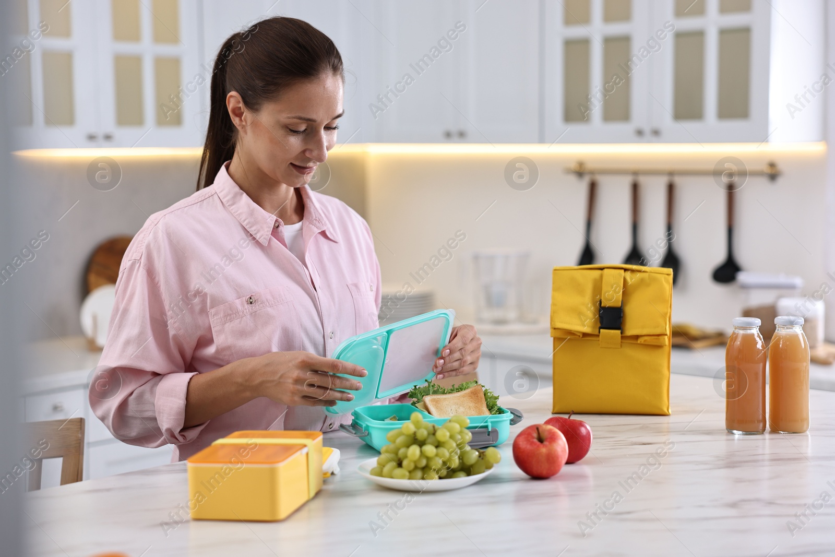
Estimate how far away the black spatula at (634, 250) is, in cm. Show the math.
Edge pixels: (635, 179), (634, 265)
Physical size ≈ 20.6 cm
Apparent size = √((635 - 634)² + (265 - 179)²) = 86 px
Focal length ≈ 1980 px
Depth = focal length · physical size / apparent size = 1980 · 20.6 / 86 = 474.3 cm
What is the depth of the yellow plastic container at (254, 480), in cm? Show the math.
Edge pixels: (188, 476), (323, 476)
Physical size ≈ 18.3 cm
Apparent size = 323 - 188 = 135 px
Depth = focal length · physical size / apparent size = 1980 · 18.3 / 135 = 268.4 cm
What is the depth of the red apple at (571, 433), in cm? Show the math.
Edge pixels: (552, 416), (578, 461)
Physical size ≈ 7.5 cm
Apparent size = √((578 - 552)² + (461 - 416)²) = 52 px
Depth = focal length · physical size / apparent size = 1980 · 7.5 / 52 = 285.6 cm
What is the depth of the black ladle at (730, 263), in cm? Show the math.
Edge pixels: (733, 183), (716, 282)
Physical size ≈ 22.5 cm
Apparent size = √((733 - 716)² + (282 - 183)²) = 100 px
Depth = focal length · physical size / apparent size = 1980 · 22.5 / 100 = 445.5 cm
